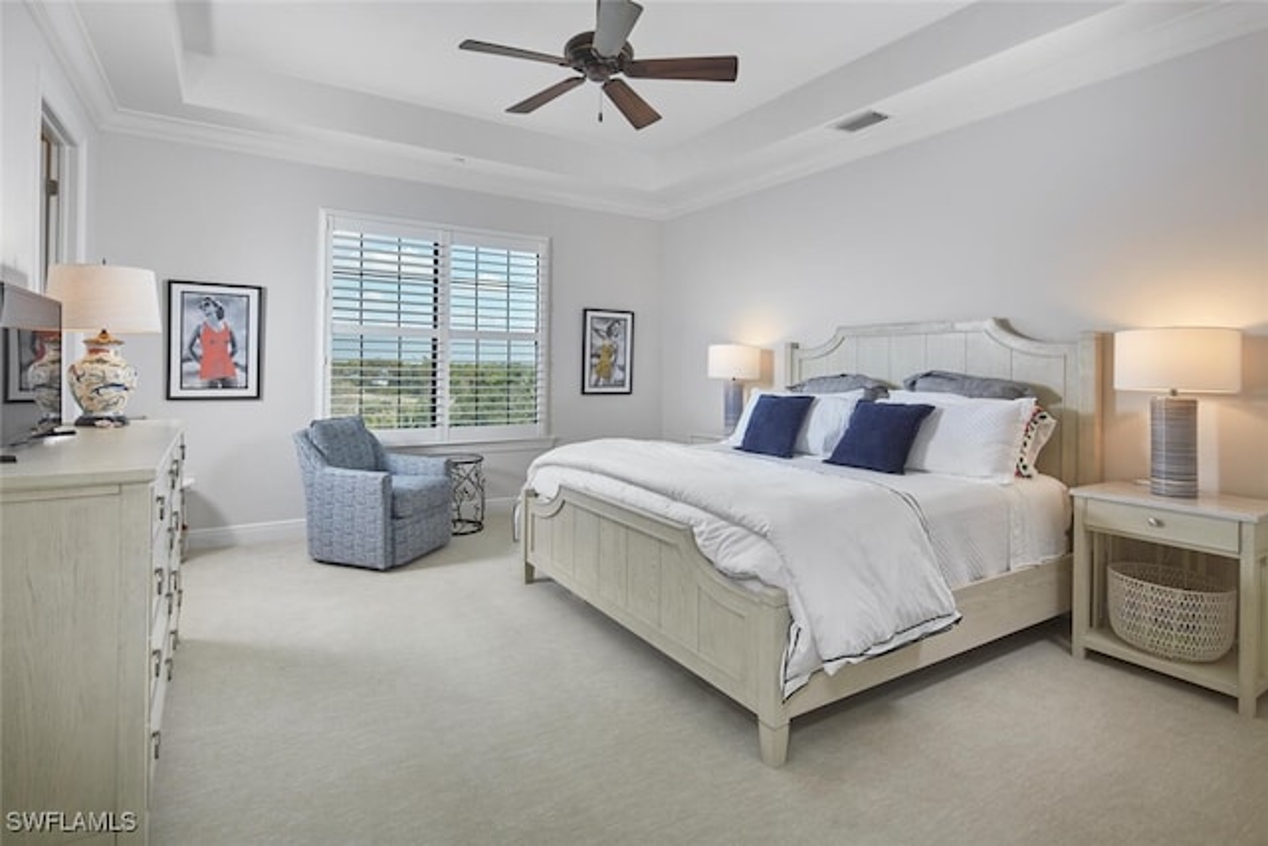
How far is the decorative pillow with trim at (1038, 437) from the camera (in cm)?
332.6
